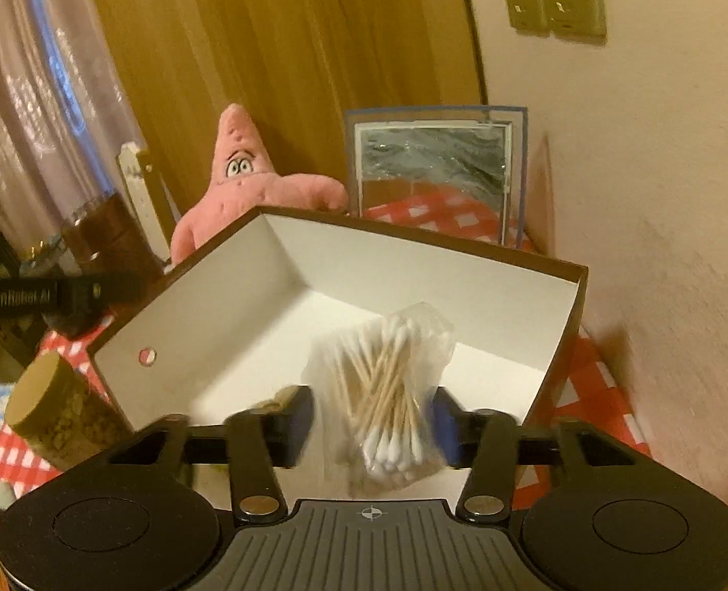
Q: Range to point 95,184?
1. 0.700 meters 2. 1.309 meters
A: 2. 1.309 meters
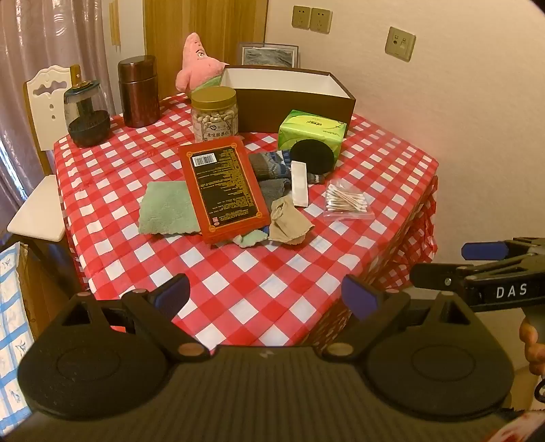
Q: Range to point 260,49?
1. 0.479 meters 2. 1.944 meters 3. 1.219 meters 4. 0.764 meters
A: 4. 0.764 meters
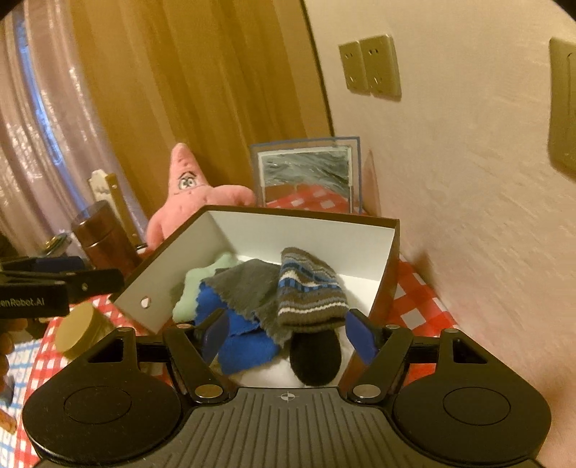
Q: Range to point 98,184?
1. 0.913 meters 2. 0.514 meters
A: 1. 0.913 meters
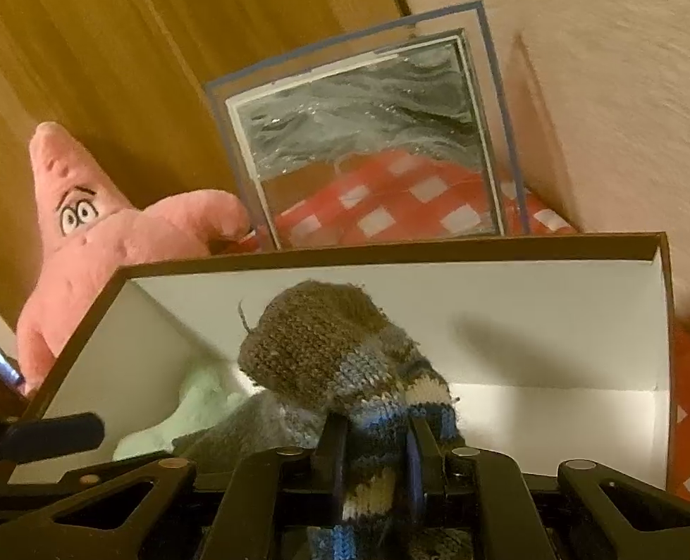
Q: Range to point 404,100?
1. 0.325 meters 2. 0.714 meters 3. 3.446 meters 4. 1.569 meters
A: 1. 0.325 meters
